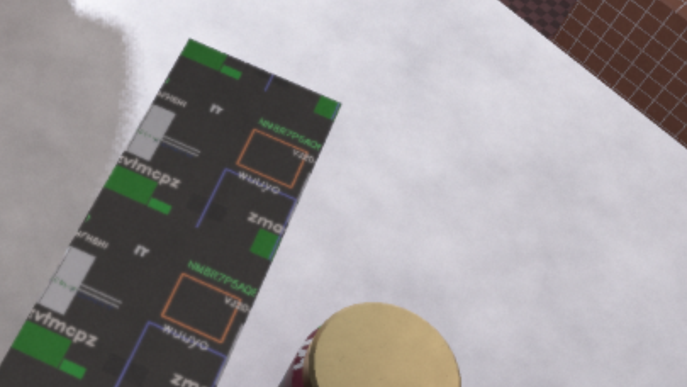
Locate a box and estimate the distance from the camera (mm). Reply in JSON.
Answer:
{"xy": [119, 360], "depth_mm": 285}

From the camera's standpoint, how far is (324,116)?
35.0 centimetres

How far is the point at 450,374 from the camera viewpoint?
459mm

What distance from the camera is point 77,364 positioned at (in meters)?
0.28

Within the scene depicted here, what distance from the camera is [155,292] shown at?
299 millimetres
